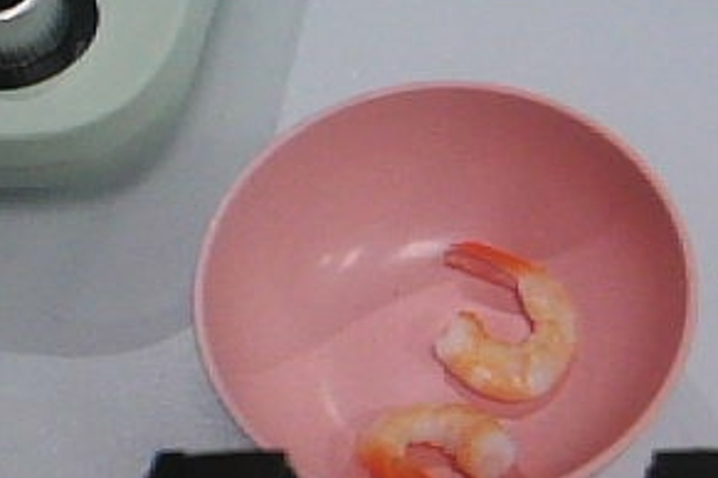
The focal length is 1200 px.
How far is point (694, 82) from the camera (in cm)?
43.3
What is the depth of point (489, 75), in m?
0.44
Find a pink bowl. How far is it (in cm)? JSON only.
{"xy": [329, 294], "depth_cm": 36.4}
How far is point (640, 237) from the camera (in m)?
0.34
